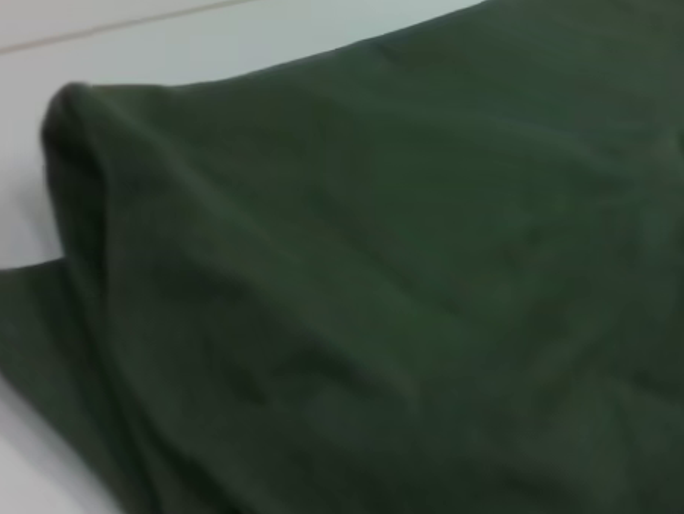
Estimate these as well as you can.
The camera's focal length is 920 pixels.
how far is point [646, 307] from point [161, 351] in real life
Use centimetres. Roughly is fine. It comes to 15 centimetres.
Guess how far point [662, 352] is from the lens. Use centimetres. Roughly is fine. The depth is 27 centimetres.
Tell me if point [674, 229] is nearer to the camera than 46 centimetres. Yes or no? yes
